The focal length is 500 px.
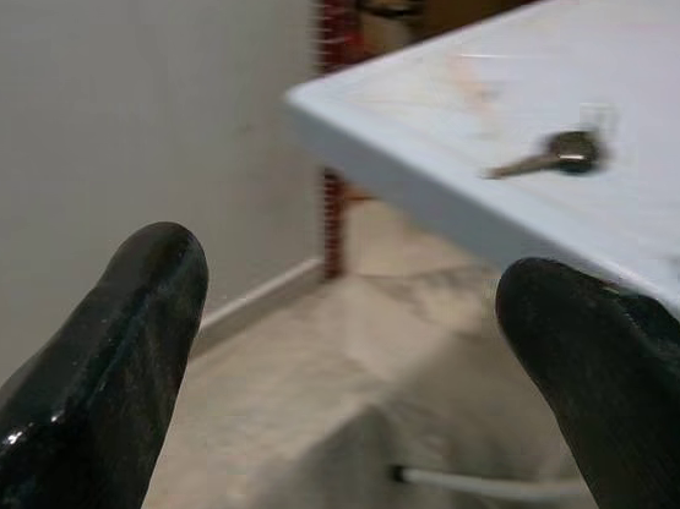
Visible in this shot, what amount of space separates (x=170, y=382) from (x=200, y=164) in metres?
0.848

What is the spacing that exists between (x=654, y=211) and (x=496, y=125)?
4.77 inches

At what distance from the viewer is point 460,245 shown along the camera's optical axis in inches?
11.99

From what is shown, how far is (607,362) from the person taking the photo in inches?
2.88

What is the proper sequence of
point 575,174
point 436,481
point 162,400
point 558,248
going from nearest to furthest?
point 162,400
point 558,248
point 575,174
point 436,481

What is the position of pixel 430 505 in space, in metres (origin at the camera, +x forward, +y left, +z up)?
(0.872, -0.155, -0.435)

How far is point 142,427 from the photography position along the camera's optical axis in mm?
71

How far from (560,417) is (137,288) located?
0.238ft

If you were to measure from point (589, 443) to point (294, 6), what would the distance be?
3.015 ft

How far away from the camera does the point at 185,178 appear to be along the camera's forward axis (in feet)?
2.867

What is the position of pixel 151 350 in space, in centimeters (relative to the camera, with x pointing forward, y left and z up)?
(7.2, 2.8, -1.4)

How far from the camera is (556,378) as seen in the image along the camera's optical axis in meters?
0.086

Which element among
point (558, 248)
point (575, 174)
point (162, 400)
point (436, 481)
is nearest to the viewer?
point (162, 400)

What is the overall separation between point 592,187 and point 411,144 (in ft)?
0.377

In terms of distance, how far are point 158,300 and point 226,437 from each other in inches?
38.18

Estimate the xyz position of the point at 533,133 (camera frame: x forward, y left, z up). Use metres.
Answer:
(0.348, -0.135, 0.084)

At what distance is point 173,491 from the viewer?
88.8cm

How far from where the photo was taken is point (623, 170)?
31.2cm

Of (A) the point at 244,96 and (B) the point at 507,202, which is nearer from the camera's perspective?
(B) the point at 507,202

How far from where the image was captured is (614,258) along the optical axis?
0.816 feet

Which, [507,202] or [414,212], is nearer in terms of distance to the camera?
[507,202]

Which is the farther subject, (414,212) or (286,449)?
(286,449)

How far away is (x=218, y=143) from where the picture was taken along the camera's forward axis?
2.901 ft
